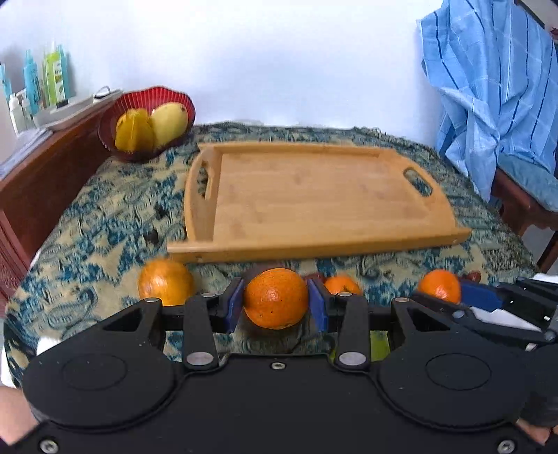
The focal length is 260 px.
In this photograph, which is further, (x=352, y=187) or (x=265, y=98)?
(x=265, y=98)

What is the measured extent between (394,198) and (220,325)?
0.344 m

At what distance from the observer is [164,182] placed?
1.212 feet

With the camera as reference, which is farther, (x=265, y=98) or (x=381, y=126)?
(x=381, y=126)

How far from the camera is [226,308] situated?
103 mm

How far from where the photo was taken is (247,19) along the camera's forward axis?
0.531 metres

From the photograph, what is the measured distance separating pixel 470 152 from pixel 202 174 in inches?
25.49

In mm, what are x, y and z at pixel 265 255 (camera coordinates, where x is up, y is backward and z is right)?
(-34, -259, -12)

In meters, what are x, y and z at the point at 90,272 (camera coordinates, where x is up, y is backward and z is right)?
(-0.060, -0.238, -0.214)

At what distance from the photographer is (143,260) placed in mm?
260

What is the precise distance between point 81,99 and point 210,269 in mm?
528

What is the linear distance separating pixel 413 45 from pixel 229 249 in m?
0.796

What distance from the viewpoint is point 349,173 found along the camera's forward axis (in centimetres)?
41.3

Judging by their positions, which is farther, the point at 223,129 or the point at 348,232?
the point at 223,129

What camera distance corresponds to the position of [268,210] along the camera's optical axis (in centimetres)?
32.4

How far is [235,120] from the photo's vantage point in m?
0.698

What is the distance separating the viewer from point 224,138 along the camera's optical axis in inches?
20.76

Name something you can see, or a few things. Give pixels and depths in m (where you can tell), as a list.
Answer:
- blue cloth (488, 98)
- empty wooden tray (314, 196): 0.355 m
